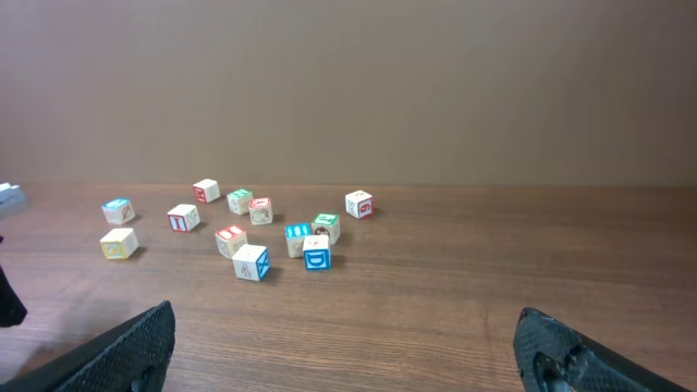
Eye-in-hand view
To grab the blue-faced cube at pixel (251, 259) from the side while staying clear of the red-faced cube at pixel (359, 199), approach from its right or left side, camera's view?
left
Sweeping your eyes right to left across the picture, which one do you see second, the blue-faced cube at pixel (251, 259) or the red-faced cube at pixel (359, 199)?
the blue-faced cube
